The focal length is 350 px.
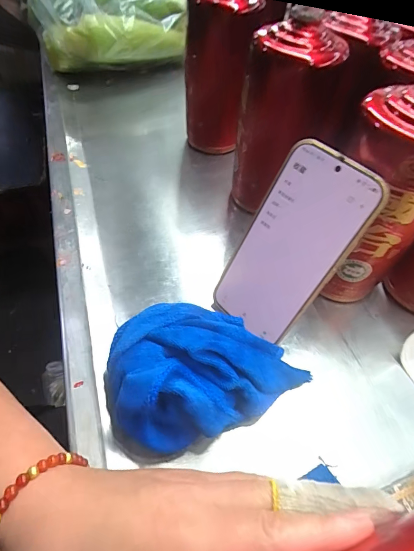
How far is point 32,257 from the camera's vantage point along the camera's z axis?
1.090 metres

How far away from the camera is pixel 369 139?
224 millimetres

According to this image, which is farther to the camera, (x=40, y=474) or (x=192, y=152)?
(x=192, y=152)

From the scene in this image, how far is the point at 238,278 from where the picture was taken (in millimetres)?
300

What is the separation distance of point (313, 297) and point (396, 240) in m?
0.073

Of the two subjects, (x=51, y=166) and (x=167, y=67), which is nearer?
(x=51, y=166)

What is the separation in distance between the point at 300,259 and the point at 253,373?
0.092 meters

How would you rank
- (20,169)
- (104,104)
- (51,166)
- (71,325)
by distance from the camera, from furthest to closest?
(20,169) > (104,104) > (51,166) > (71,325)

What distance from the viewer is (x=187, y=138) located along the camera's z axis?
479 mm

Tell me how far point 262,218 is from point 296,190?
0.034 meters

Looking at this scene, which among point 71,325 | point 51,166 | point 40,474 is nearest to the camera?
point 40,474

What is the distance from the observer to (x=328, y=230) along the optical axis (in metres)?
0.239

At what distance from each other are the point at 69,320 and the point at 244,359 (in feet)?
0.514

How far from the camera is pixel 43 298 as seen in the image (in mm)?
1136

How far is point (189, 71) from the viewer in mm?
389

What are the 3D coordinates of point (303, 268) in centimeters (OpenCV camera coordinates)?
(7.2, -0.6, 25.8)

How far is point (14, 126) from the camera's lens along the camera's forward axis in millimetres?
1141

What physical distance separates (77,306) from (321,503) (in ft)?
0.784

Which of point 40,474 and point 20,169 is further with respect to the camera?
point 20,169

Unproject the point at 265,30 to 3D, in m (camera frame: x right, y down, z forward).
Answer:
(0.046, -0.193, 0.272)

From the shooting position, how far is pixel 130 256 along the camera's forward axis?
0.352 m

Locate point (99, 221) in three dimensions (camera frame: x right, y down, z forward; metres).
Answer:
(-0.119, -0.060, 0.384)
